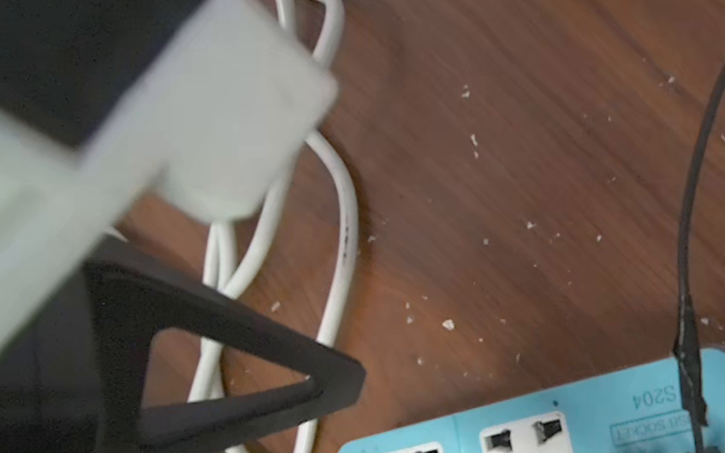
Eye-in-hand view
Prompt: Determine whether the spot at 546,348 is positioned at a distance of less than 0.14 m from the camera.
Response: no

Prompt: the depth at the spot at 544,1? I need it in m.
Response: 0.242 m.

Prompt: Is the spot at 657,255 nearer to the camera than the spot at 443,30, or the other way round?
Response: Should be the spot at 657,255.

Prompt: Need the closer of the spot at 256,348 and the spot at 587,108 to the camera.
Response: Closer: the spot at 256,348

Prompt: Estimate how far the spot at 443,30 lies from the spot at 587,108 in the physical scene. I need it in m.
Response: Best guess: 0.075 m.

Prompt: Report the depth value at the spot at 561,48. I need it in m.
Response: Its depth is about 0.235 m.

